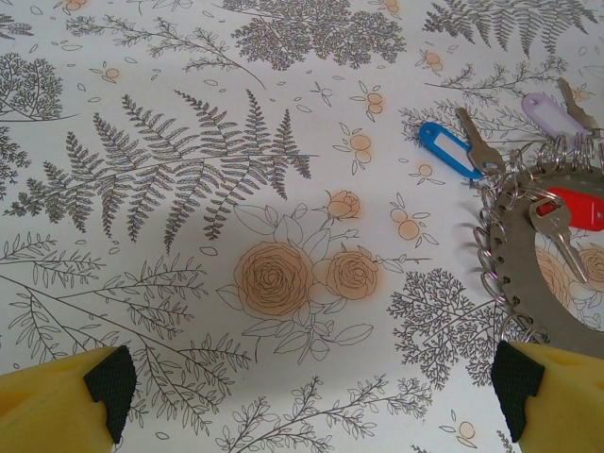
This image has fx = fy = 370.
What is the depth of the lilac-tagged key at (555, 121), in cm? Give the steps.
Real size ≈ 4.4 cm
Edge pixels: (526, 95), (574, 139)
Apparent size = √((574 - 526)² + (139 - 95)²) = 65 px
Depth = focal length · real size / apparent size = 370 · 4.4 / 65 = 25.0 cm
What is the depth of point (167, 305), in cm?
17.6
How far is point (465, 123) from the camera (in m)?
0.241
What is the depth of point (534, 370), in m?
0.078
